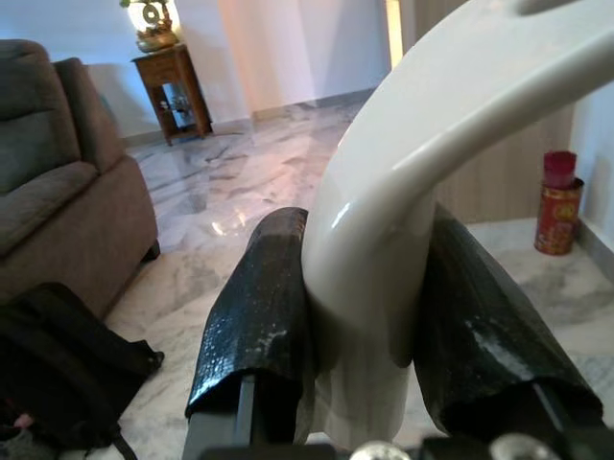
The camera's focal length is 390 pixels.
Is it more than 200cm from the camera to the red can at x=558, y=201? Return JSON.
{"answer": false}
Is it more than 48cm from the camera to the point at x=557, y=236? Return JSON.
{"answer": true}
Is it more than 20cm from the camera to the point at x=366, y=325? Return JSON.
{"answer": false}
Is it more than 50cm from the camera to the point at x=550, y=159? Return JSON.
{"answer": true}
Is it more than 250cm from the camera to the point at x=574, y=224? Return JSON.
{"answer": false}
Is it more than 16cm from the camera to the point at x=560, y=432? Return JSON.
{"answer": false}
